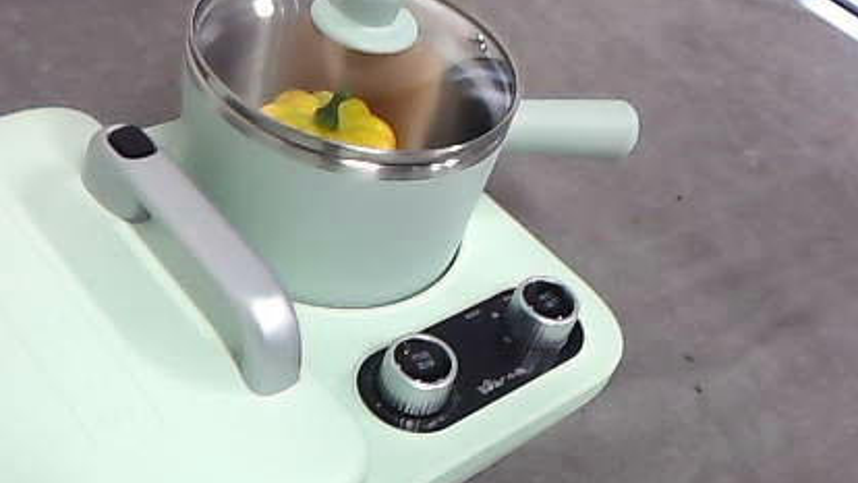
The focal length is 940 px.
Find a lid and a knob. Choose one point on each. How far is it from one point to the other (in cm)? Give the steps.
Lid: pixel (336, 61), depth: about 43.0 cm
Knob: pixel (419, 367), depth: about 41.7 cm
Difference in the image plane: about 14.5 cm
Depth difference = 43.0 - 41.7 = 1.3 cm
Total distance = sqrt(difference in the image plane^2 + depth difference^2) = sqrt(14.5^2 + 1.3^2) = 14.6 cm
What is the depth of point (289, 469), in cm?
35.3
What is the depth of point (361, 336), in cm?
44.4
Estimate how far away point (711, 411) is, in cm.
53.3
